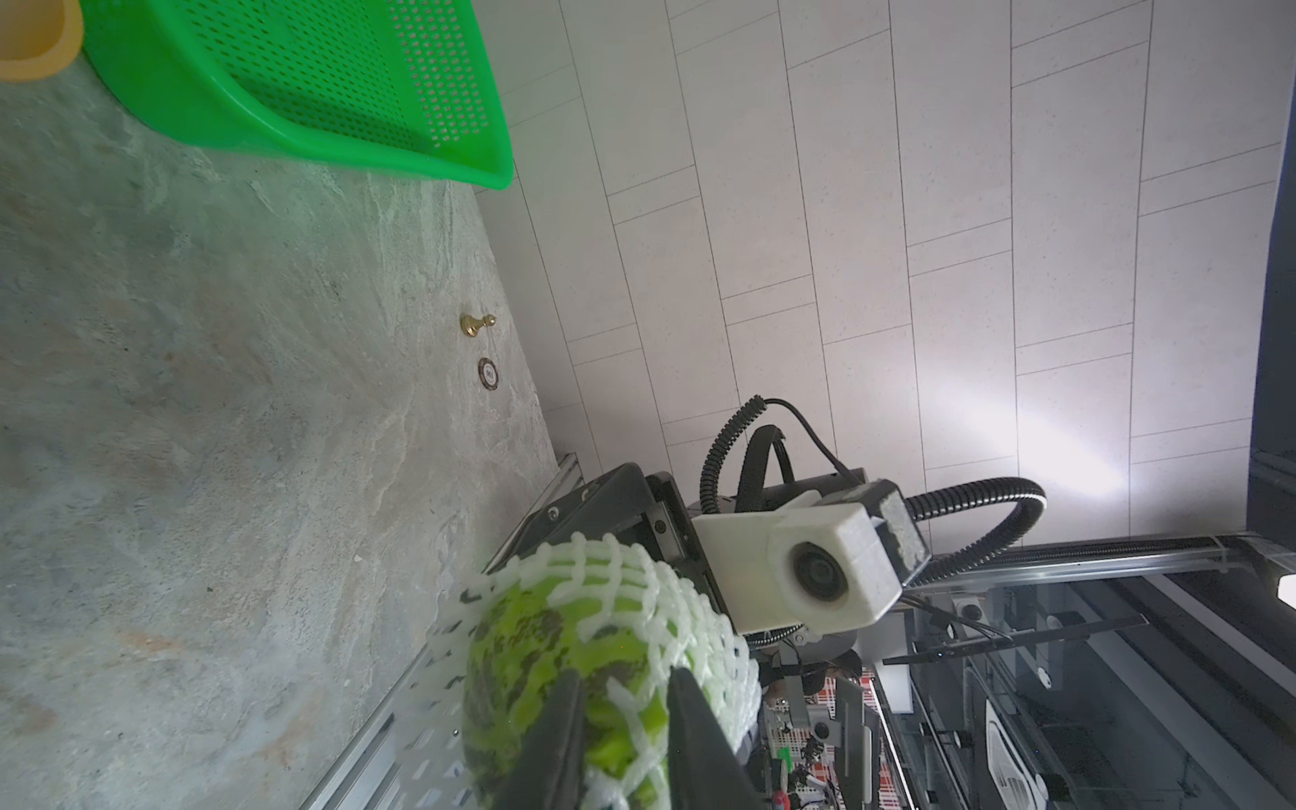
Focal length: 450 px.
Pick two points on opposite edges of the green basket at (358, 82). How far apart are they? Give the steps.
True span ≈ 32.5 cm
Edge pixels: (115, 94), (497, 94)
Span in the image = 497 - 115 = 382 px
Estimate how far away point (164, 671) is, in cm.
23.2
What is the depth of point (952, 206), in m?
0.55
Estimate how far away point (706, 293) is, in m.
0.66
